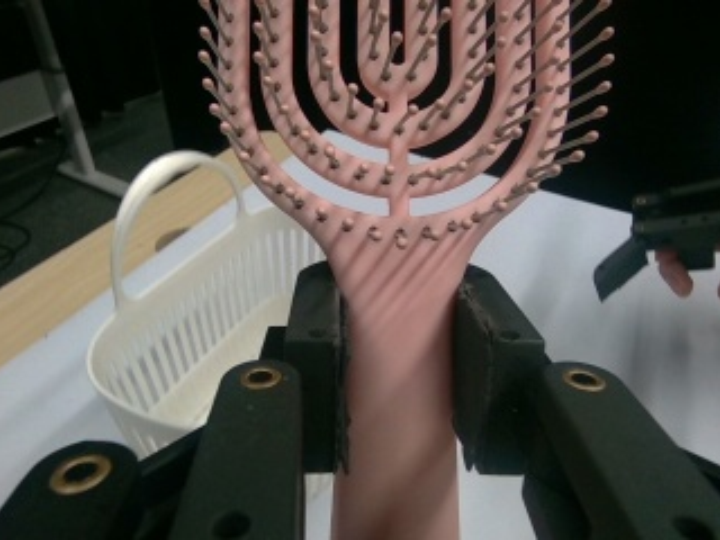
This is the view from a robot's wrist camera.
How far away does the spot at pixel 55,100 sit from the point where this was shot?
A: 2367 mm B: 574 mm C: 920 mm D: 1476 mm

D

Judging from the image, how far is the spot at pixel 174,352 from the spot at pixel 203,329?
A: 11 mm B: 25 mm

B

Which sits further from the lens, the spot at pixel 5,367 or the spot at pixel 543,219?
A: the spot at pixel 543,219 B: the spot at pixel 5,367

A

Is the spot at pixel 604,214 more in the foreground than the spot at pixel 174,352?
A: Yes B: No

B

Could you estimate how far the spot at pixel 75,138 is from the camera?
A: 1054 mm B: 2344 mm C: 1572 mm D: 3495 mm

C

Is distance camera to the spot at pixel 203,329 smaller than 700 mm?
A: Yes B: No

A

